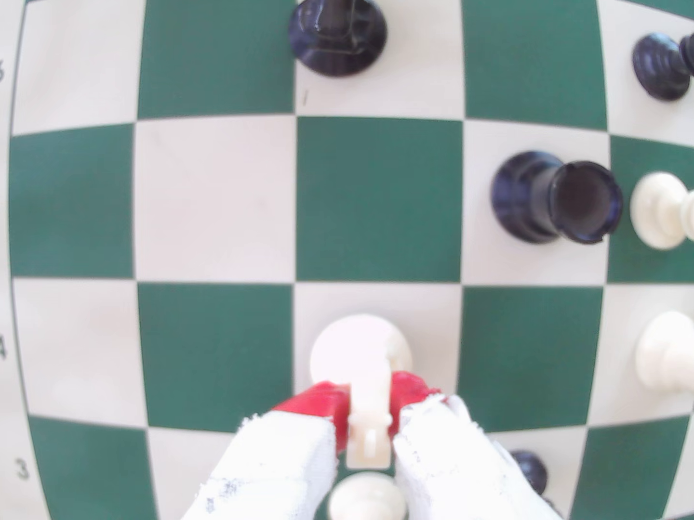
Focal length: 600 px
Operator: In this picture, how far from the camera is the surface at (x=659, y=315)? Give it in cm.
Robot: 13.4 cm
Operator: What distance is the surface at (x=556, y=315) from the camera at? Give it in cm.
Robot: 13.4 cm
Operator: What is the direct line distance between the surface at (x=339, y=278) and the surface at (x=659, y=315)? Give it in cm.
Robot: 8.4 cm
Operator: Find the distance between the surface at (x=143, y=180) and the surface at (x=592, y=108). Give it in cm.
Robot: 10.8 cm
